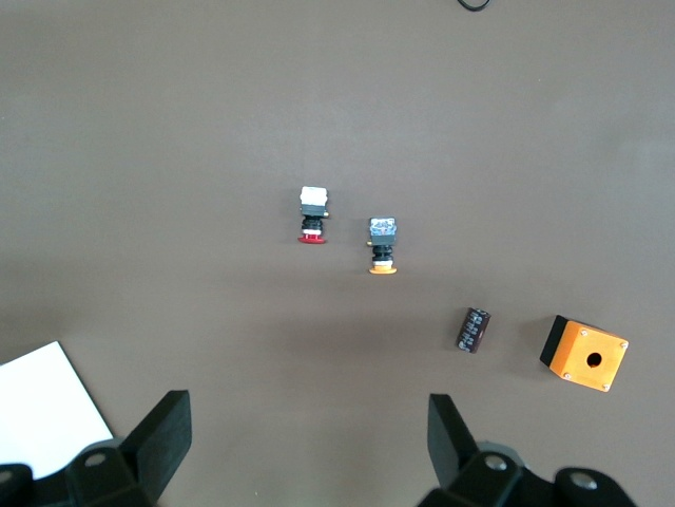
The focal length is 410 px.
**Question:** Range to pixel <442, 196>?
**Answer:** It's about 0.589 m away.

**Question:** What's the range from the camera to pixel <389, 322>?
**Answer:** Its depth is about 0.616 m.

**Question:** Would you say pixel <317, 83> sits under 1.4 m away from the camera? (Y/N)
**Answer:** Y.

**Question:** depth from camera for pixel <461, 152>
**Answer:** Approximately 0.580 m.

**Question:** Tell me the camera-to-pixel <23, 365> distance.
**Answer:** I'd estimate 0.551 m.

